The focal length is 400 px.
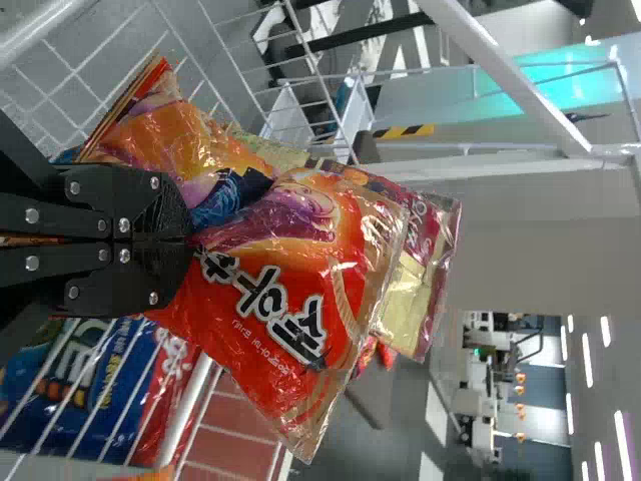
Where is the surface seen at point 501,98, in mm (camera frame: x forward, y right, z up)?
(1889, 849, 674)

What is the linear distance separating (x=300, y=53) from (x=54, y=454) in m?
2.375

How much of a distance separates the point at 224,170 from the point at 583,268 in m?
1.757

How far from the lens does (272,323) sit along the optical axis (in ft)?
0.614

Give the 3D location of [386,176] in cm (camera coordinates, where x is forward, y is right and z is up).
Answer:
(40.1, 6.2, 6.2)

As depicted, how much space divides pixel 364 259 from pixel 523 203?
1.543 meters

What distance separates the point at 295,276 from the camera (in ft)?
0.606

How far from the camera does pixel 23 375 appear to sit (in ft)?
0.946

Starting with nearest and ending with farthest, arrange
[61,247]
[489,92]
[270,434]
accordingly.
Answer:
1. [61,247]
2. [270,434]
3. [489,92]

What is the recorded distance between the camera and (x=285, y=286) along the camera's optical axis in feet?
0.607

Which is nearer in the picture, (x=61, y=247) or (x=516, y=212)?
(x=61, y=247)

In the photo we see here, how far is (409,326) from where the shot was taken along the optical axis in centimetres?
30.9

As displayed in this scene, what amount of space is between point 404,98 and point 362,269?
2.320 m

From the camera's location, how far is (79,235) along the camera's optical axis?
0.110m

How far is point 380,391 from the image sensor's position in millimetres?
1336

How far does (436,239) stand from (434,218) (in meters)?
0.020

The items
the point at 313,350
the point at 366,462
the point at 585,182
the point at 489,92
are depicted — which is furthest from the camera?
the point at 366,462

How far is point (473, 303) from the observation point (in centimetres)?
204.5

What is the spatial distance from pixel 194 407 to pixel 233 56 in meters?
1.877

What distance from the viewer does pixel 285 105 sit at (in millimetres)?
2114

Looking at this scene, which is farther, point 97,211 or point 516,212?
point 516,212

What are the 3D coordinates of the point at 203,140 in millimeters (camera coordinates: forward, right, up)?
(219, -67, 54)

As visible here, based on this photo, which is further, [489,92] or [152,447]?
[489,92]
